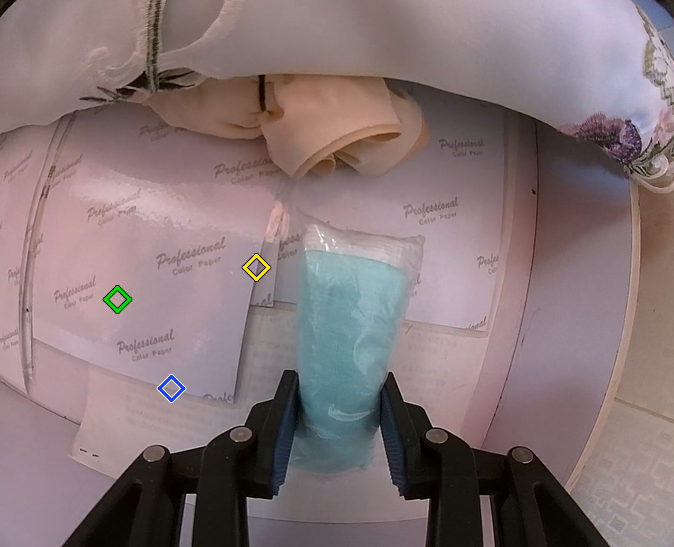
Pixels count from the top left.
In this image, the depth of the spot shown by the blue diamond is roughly 14.4 cm.
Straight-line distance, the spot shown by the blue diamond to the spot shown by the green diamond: 6.3 cm.
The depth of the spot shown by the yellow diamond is 15.3 cm.
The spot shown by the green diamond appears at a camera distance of 13.8 cm.
